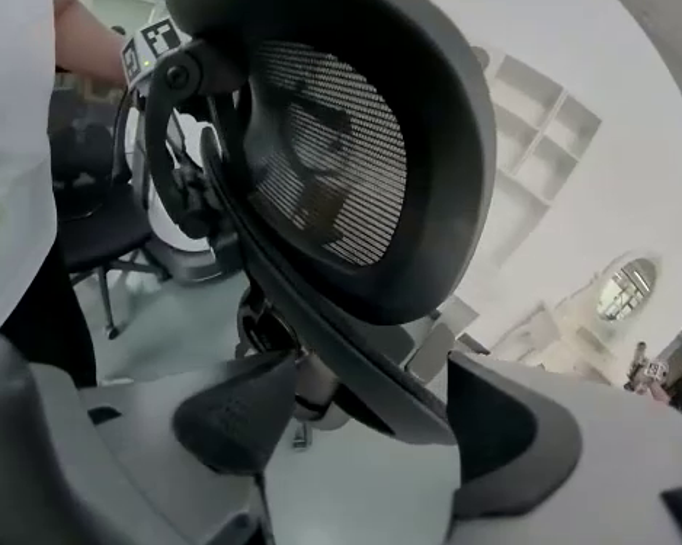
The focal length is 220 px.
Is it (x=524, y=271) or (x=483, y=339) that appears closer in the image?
(x=524, y=271)

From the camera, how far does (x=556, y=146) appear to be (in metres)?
0.757

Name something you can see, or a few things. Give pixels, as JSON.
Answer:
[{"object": "frame bar", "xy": [338, 349]}]

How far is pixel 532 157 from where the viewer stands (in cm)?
93.2

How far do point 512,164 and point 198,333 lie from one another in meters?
1.981

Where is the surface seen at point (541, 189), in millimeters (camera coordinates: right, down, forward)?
(1251, -504, 984)

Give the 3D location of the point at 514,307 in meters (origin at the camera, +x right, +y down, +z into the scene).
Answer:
(1.264, 0.286, 1.331)

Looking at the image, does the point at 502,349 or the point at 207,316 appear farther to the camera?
the point at 502,349

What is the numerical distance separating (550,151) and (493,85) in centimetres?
56.5

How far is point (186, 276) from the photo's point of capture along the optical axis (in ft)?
3.368

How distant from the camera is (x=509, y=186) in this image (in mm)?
1046

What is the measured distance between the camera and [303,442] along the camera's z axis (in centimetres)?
77.6

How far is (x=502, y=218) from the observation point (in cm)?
113.9

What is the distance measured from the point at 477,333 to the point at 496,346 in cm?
20.5

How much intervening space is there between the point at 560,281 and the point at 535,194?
2.297ft

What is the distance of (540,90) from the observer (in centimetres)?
72.7

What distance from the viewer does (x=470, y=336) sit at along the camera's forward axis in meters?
1.607
